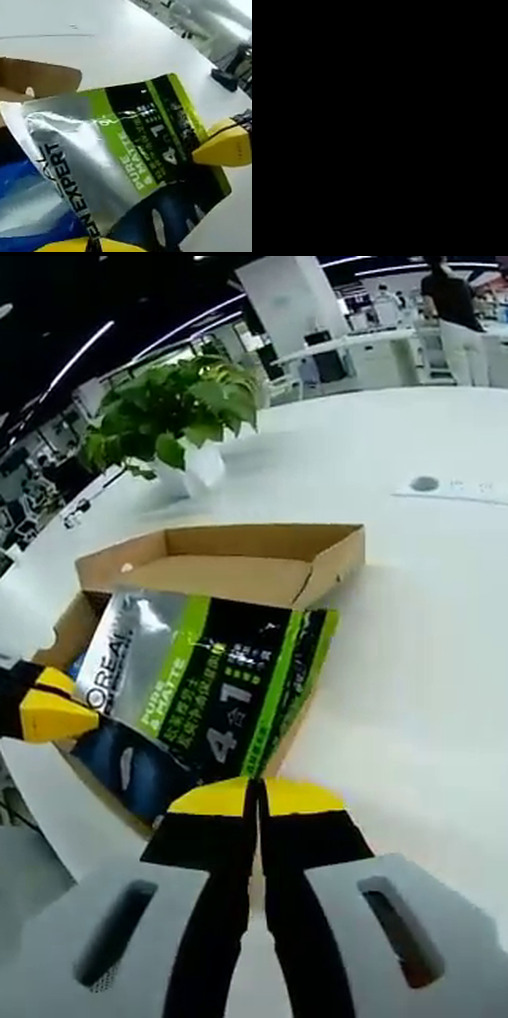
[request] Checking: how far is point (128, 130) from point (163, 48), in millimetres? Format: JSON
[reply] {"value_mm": 605}
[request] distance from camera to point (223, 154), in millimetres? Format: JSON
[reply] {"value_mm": 183}
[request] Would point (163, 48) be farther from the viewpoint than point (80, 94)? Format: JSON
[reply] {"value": true}
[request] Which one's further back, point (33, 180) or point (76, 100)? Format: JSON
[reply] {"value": "point (33, 180)"}
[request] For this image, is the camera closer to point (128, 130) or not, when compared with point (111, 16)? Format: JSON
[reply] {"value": true}
